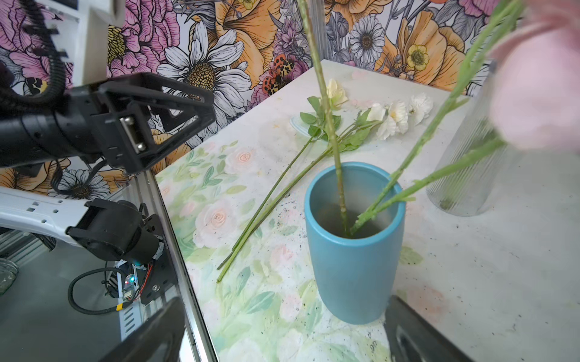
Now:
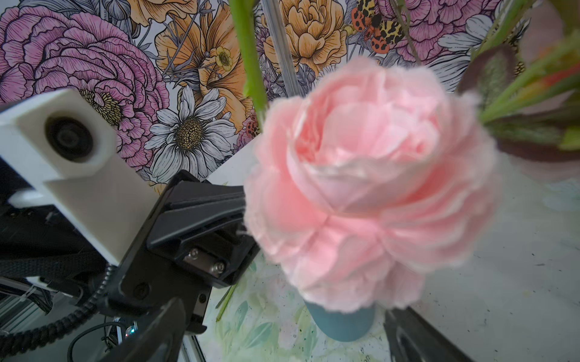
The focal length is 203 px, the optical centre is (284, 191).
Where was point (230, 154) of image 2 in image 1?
[243, 111]
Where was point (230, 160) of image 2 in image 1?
[242, 117]
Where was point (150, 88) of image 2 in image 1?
[159, 18]
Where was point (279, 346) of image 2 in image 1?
[280, 317]
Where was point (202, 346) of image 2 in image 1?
[200, 304]
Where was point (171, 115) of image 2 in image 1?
[180, 56]
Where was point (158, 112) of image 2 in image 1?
[166, 50]
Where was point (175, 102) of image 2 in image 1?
[186, 41]
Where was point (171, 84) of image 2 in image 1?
[183, 17]
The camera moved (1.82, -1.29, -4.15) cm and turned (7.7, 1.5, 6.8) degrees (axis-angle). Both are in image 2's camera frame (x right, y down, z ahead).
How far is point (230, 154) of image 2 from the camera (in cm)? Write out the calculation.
In image 1: (243, 111)
Lens distortion: small
With the camera's turn undone = (243, 111) rotated by (-7.7, -1.5, -6.8) degrees = (232, 146)
Shift in y = 146 - 154 = -8 px, too small to triangulate
Estimated depth ≈ 80.2 cm
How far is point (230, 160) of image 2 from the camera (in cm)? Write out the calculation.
In image 1: (242, 117)
Lens distortion: small
With the camera's turn undone = (242, 117) rotated by (-7.7, -1.5, -6.8) degrees = (231, 152)
Shift in y = 152 - 160 = -8 px, too small to triangulate
Estimated depth ≈ 73.4 cm
